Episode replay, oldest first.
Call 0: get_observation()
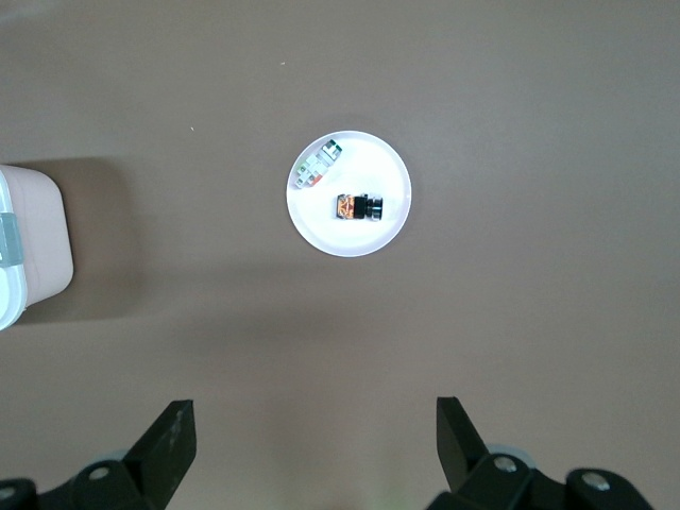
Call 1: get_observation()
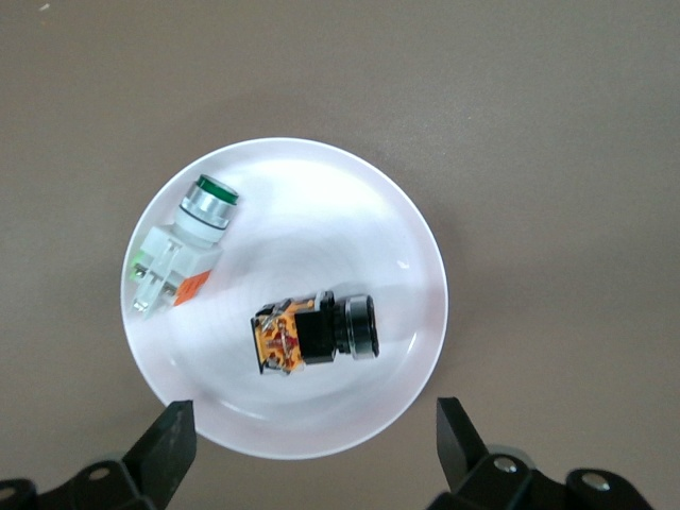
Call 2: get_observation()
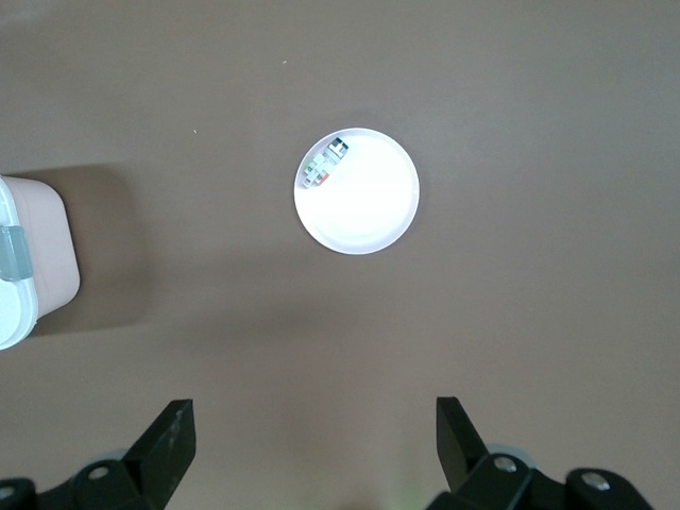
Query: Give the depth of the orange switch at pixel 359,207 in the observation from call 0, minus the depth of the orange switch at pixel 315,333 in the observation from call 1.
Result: 0.387 meters.
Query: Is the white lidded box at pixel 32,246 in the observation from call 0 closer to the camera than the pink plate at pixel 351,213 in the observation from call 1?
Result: No.
